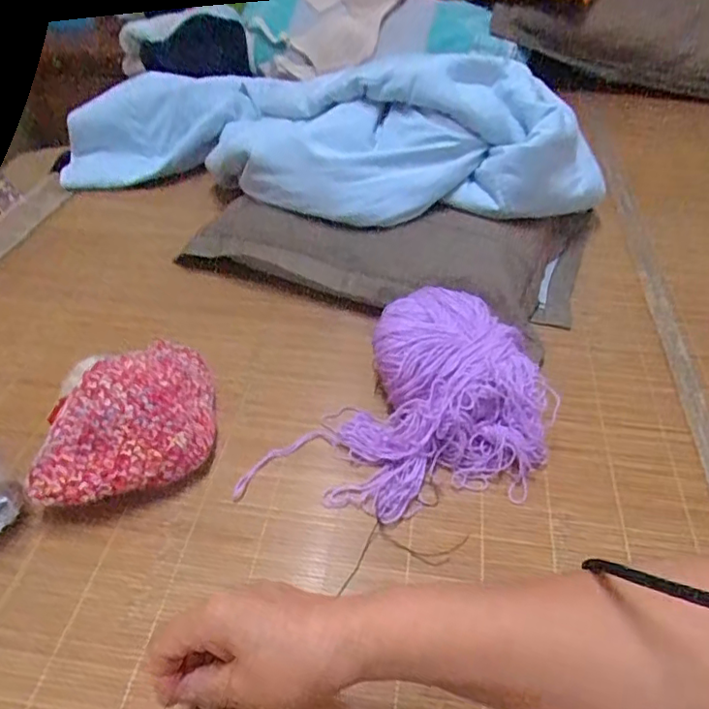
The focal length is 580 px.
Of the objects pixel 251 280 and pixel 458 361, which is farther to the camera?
pixel 251 280

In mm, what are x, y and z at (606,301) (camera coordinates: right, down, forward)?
(315, -66, 728)

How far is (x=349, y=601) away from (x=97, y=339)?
0.468 metres

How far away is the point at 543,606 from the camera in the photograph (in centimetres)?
28.4

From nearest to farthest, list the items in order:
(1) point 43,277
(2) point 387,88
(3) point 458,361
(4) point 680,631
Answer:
1. (4) point 680,631
2. (3) point 458,361
3. (2) point 387,88
4. (1) point 43,277

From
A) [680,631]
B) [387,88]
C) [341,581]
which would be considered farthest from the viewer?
[387,88]

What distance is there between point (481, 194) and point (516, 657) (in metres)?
0.550

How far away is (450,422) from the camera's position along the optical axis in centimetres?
52.6

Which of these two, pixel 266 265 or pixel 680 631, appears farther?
pixel 266 265

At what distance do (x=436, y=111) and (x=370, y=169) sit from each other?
0.105 m

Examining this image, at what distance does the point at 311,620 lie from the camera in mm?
309

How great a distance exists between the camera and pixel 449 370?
535 millimetres

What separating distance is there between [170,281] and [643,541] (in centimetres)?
58.9

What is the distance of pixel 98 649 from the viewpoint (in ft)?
1.380

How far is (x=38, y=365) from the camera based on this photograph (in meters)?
0.628

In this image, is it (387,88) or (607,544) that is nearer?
(607,544)

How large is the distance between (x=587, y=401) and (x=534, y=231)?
0.799 feet

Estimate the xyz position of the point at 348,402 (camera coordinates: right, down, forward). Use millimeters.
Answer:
(-7, 50, 603)

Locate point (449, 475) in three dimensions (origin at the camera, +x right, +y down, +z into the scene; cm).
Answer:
(8.7, 10.9, 52.9)

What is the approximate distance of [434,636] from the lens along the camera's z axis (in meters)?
0.287

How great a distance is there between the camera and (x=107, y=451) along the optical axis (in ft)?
1.575

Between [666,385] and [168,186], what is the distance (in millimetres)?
734

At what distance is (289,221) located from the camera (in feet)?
2.297
